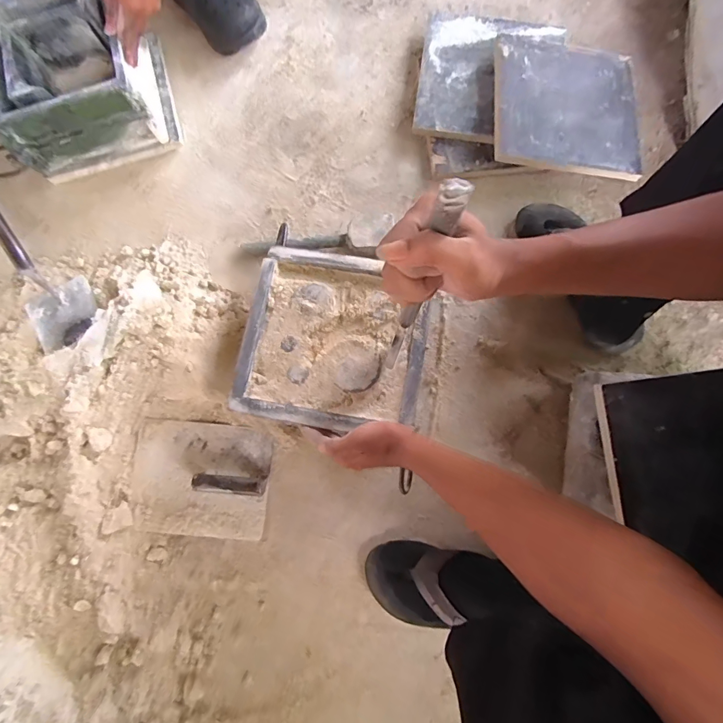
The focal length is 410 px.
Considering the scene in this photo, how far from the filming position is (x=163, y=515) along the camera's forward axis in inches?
23.99

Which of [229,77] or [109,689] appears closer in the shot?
[109,689]

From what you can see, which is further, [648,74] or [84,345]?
[648,74]

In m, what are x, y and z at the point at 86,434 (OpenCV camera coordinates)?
(-0.400, 0.107, 0.593)

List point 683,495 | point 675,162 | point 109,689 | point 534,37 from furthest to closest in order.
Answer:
1. point 534,37
2. point 109,689
3. point 675,162
4. point 683,495

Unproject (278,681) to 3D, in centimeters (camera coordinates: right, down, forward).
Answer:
(-11.9, 45.9, 58.5)

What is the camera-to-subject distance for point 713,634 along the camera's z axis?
0.665 feet

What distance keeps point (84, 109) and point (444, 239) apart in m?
0.674

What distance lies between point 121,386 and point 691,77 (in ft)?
3.433

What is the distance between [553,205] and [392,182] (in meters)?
0.270

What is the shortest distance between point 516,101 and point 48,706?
109.6cm

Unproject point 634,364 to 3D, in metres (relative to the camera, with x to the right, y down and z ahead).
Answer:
(0.419, 0.004, 0.626)

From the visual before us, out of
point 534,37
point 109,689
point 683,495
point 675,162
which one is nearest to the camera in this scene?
point 683,495

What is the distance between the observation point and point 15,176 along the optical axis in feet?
2.326

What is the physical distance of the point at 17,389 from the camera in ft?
1.981

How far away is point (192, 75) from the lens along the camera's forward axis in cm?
74.5

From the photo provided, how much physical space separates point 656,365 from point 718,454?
0.764 ft

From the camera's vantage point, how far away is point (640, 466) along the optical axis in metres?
0.446

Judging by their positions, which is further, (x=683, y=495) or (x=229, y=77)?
(x=229, y=77)

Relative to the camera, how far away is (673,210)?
0.302 meters

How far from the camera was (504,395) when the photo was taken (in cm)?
64.1

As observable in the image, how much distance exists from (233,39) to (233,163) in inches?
8.18

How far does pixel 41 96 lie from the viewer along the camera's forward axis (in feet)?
2.006
